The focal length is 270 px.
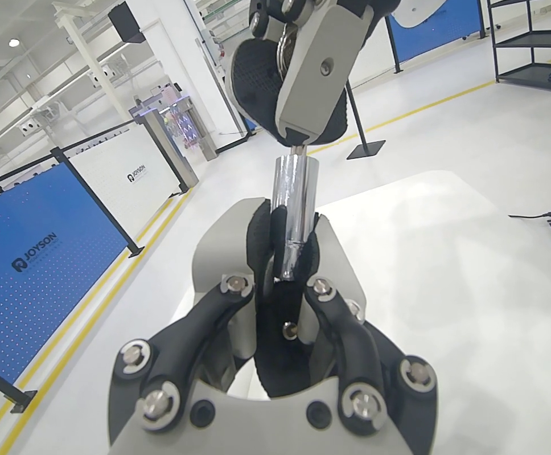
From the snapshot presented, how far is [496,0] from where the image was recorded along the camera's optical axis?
3733 millimetres

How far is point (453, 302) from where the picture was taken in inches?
13.85

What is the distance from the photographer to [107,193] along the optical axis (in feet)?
8.675

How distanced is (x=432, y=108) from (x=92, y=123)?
542.0 centimetres

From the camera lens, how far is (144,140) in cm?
340.5

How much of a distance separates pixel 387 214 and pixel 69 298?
7.796ft

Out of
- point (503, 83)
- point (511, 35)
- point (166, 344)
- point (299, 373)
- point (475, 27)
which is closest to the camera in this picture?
point (166, 344)

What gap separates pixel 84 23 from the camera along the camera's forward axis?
4465mm

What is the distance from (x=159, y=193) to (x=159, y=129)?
0.951 metres

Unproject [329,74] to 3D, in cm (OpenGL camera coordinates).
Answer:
(2.1, 5.8, -10.3)

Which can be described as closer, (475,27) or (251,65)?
(251,65)

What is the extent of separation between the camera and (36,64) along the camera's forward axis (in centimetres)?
465.2

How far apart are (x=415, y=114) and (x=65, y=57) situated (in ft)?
19.255

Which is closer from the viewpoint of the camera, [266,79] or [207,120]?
[266,79]

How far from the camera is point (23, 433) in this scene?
1307mm

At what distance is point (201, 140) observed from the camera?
4981 mm

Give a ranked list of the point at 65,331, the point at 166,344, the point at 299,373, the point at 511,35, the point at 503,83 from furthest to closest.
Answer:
the point at 511,35, the point at 503,83, the point at 65,331, the point at 299,373, the point at 166,344

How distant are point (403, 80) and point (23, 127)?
21.569ft

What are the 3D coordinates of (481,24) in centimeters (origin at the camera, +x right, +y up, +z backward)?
(328.6, 322.0, -410.8)

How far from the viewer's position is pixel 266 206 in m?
0.114

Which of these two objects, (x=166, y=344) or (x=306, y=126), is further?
(x=306, y=126)

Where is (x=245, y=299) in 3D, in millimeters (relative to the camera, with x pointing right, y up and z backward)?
(-9, -22, -82)

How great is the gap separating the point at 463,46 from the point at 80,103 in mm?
6590
